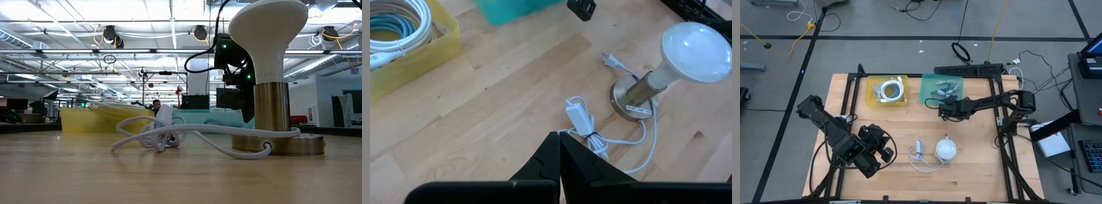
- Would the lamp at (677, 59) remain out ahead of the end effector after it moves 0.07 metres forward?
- Yes
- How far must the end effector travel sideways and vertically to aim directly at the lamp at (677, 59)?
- Right: 0.167 metres, up: 0.023 metres
